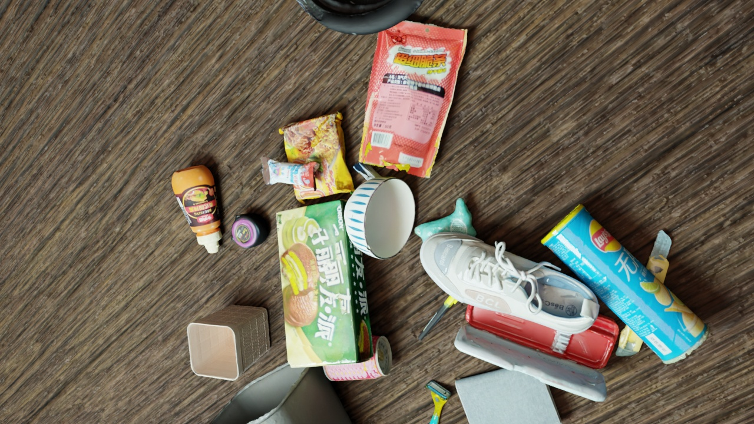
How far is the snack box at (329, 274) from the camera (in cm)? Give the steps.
Edges: (314, 204), (329, 365)
Physical size ≈ 24.3 cm
Size in pixels = √((329 − 314)² + (365 − 204)²) = 162 px
Focal length ≈ 540 px
Distance from the camera = focal length × physical size / size in pixels = 540 × 24.3 / 162 = 81.0 cm
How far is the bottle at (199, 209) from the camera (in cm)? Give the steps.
Edges: (193, 166), (210, 253)
Physical size ≈ 14.9 cm
Size in pixels = √((210 − 193)² + (253 − 166)²) = 89 px
Distance from the camera = focal length × physical size / size in pixels = 540 × 14.9 / 89 = 90.4 cm
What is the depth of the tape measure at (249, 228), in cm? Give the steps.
Edges: (231, 230), (268, 230)
Physical size ≈ 6.1 cm
Size in pixels = 268 − 231 = 37 px
Distance from the camera = focal length × physical size / size in pixels = 540 × 6.1 / 37 = 89.0 cm
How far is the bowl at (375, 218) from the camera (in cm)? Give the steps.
Edges: (379, 177), (379, 259)
Physical size ≈ 11.8 cm
Size in pixels = 259 − 177 = 82 px
Distance from the camera = focal length × physical size / size in pixels = 540 × 11.8 / 82 = 77.7 cm
